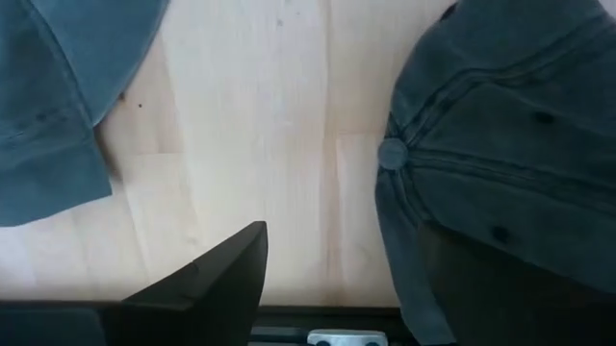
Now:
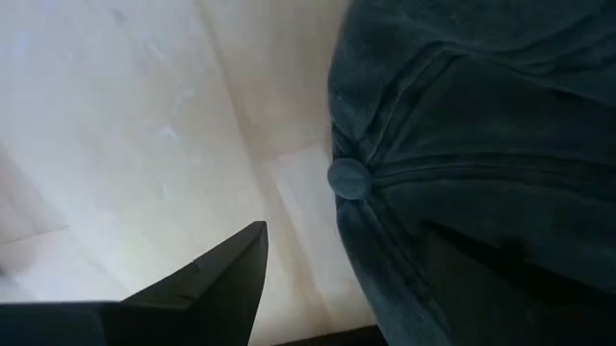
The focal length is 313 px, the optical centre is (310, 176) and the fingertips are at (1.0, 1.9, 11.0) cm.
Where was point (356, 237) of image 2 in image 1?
[386, 201]
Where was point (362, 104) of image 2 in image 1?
[412, 102]
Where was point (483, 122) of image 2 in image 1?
[491, 137]
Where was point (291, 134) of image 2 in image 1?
[359, 121]
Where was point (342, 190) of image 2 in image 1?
[385, 161]
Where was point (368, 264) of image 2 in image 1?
[392, 219]
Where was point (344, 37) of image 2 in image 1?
[413, 54]
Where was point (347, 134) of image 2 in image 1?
[398, 121]
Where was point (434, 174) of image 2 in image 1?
[449, 167]
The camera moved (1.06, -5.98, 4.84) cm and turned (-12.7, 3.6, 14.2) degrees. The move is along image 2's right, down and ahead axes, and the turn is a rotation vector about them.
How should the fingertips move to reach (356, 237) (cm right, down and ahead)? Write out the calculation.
Match in image 1: (386, 201)
Lens distortion: small
With the camera's turn undone = (386, 201) rotated by (12.7, -3.6, -14.2) degrees = (362, 115)
Parallax in y = 115 − 237 = -122 px
Pixels from centre = 115 − 176 = -61 px
Depth = (focal length × move down − pixels from centre × move ahead) ÷ parallax = (313 × (-5.98) − (-61) × 4.84) ÷ (-122) = (-1871.74 − (-295.24)) ÷ (-122) = -1576.5 ÷ (-122) = 12.9 cm
Right of the camera = (x − centre x) × depth ÷ focal length = (356 − 310) × 12.9 ÷ 313 = 1.9 cm
Down from the camera = (y − centre y) × depth ÷ focal length = (237 − 176) × 12.9 ÷ 313 = 2.5 cm
From the fingertips = (right, down, depth) − fingertips = (1.9, 2.5, 12.9) − (1.0, 1.9, 11.0) = (0.9, 0.6, 1.9) cm
Between the fingers? no
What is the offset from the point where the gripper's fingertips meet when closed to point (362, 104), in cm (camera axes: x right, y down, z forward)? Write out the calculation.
Match in image 1: (412, 102)
Lens distortion: small
With the camera's turn undone = (412, 102) rotated by (12.7, -3.6, -14.2) degrees = (367, 3)
Parallax in y = 3 − 104 = -101 px
Pixels from centre = 3 − 176 = -173 px
Depth = (focal length × move down − pixels from centre × move ahead) ÷ parallax = (313 × (-5.98) − (-173) × 4.84) ÷ (-101) = (-1871.74 − (-837.32)) ÷ (-101) = -1034.42 ÷ (-101) = 10.2 cm
Right of the camera = (x − centre x) × depth ÷ focal length = (362 − 310) × 10.2 ÷ 313 = 1.7 cm
Down from the camera = (y − centre y) × depth ÷ focal length = (104 − 176) × 10.2 ÷ 313 = -2.3 cm
From the fingertips = (right, down, depth) − fingertips = (1.7, -2.3, 10.2) − (1.0, 1.9, 11.0) = (0.7, -4.2, -0.8) cm
Between the fingers? no
